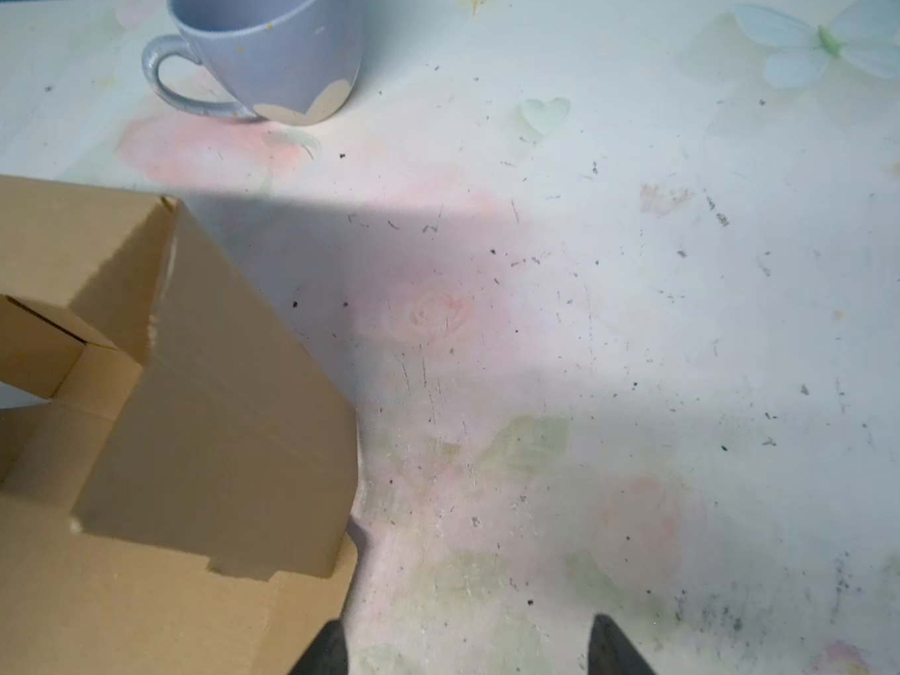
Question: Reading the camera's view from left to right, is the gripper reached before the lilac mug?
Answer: no

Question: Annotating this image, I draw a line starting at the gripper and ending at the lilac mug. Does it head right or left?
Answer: left

